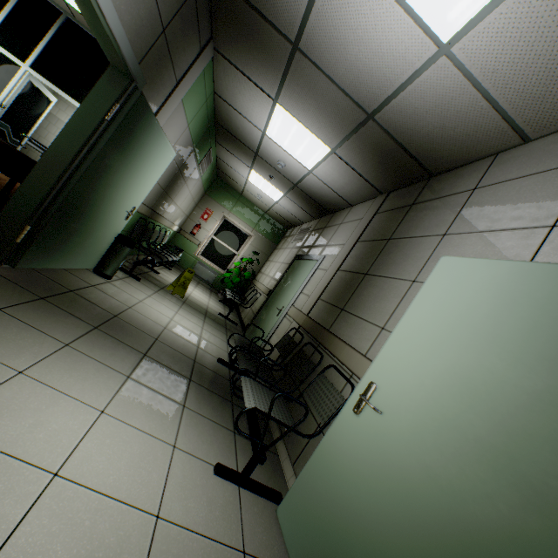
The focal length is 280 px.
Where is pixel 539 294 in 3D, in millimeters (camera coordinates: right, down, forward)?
(1200, 70, 1286)

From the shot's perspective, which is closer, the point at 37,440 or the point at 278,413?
the point at 37,440

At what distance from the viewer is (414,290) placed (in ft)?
7.60

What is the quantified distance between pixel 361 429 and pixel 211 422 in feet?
4.27

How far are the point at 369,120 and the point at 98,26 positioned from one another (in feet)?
8.16

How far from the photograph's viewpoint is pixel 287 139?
438 centimetres

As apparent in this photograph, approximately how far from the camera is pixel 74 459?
4.39 feet

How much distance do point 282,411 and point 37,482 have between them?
1.46 m

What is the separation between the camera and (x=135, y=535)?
3.94 feet

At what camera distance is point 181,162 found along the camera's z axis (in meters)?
5.26

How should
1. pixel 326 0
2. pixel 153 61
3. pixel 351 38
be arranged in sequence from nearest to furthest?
pixel 326 0 < pixel 351 38 < pixel 153 61

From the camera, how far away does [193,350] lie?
3541 millimetres

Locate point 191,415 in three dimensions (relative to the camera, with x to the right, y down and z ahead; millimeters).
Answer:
(-708, 1102, 2254)

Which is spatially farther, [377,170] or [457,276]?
[377,170]

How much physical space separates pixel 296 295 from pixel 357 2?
356 cm

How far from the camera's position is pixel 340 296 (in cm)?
339

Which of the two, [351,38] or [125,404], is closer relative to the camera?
[125,404]

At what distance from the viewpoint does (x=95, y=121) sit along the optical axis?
2525mm

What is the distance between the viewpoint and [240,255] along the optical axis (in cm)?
970

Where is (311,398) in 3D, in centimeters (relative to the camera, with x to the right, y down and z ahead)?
(28, 102, 238)

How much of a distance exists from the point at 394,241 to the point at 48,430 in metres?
3.18

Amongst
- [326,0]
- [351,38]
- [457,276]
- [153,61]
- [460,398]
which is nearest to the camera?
[460,398]

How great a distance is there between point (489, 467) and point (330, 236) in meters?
4.36
